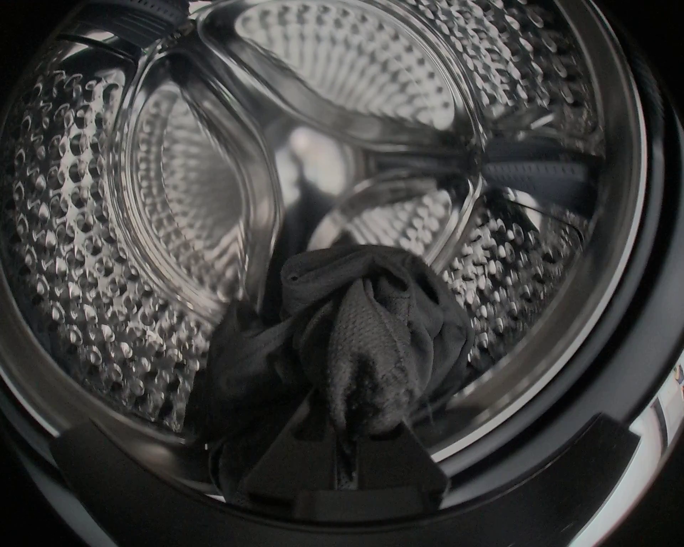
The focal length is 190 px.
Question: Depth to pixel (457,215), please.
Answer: Pixel (457,215) sits about 26 centimetres away.

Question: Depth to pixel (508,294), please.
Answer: Pixel (508,294) sits about 19 centimetres away.

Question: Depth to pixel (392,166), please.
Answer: Pixel (392,166) sits about 19 centimetres away.

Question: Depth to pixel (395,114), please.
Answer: Pixel (395,114) sits about 16 centimetres away.

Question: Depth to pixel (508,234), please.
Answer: Pixel (508,234) sits about 20 centimetres away.

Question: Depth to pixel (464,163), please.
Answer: Pixel (464,163) sits about 21 centimetres away.

